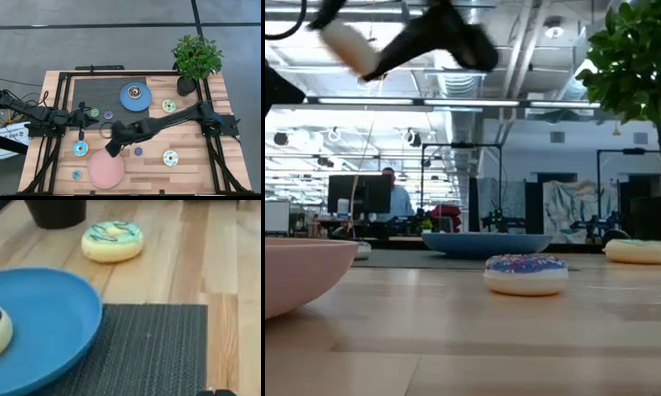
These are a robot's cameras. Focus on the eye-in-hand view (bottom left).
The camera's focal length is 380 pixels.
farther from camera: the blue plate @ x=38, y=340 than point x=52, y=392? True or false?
true
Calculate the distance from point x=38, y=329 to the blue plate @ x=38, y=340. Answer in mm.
about 17 mm
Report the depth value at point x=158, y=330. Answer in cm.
about 40.9 cm
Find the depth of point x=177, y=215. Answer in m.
about 0.669 m
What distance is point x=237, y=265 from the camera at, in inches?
about 20.0 in
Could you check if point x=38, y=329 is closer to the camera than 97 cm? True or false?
true
